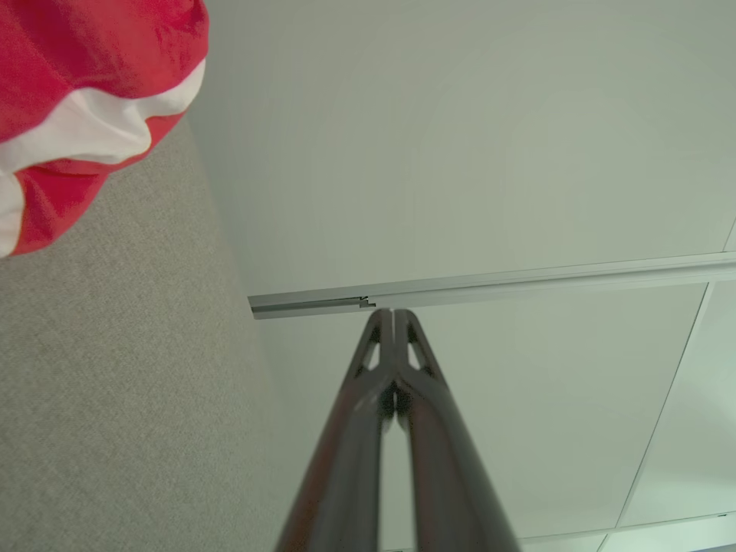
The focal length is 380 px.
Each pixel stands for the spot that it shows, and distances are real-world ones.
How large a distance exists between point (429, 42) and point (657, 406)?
0.887 m

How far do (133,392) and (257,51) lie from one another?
46.8 cm

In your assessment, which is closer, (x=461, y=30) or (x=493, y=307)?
(x=461, y=30)

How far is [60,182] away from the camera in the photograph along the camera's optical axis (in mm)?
171

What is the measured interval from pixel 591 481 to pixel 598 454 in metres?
0.115

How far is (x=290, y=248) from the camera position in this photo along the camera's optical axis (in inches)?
25.85

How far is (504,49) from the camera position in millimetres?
487

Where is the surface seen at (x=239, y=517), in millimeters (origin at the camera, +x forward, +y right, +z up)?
(354, -117, -220)

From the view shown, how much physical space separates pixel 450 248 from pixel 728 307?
1.828ft

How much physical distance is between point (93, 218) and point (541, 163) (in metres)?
0.552

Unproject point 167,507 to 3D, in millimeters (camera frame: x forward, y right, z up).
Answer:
(252, -129, -149)

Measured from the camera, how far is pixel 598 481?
3.060 feet

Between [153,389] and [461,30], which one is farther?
[461,30]

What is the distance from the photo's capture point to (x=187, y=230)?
0.319 m

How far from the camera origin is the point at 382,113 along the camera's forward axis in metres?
0.540

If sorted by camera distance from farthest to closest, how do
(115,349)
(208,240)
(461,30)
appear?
1. (461,30)
2. (208,240)
3. (115,349)

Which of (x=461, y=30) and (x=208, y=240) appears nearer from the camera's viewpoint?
(x=208, y=240)

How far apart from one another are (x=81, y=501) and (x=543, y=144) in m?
0.613

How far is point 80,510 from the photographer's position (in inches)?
7.36

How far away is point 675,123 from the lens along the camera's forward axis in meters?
0.512

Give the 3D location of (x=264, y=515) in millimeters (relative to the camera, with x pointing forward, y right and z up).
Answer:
(413, -110, -255)

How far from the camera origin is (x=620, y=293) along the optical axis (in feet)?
2.157

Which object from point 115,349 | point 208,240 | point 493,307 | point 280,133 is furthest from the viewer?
point 493,307
